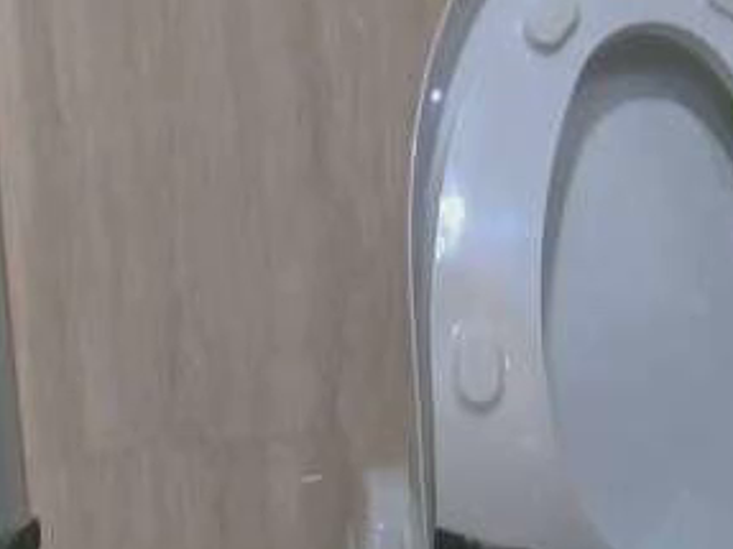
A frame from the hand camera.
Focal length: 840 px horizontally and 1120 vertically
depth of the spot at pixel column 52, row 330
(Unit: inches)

34.2 inches.

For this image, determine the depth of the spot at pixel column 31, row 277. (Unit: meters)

0.866 meters.

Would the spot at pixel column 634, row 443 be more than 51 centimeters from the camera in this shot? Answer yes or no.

Yes.

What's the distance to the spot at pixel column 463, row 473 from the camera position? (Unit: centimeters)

57.9 centimeters.

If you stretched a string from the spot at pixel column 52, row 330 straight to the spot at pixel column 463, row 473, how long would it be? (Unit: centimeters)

50.5 centimeters.

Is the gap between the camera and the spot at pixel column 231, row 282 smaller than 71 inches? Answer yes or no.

Yes.

